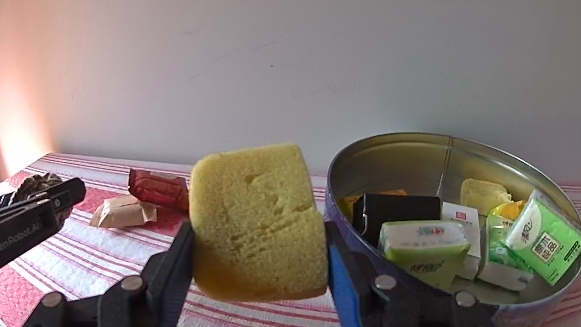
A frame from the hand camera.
Question: Looking at the picture, what's the actual width of the yellow sponge seen at (256, 219) (centimeters)? Just the number.
Answer: 5.3

Question: Straight-line distance, the red snack packet seen at (155, 188) to the yellow sponge seen at (256, 219) (centimeters)? Just the number.
Answer: 17.1

Question: Let me know the depth of the yellow sponge seen at (256, 219). Measure in centimeters. Just the number.
Answer: 11.2

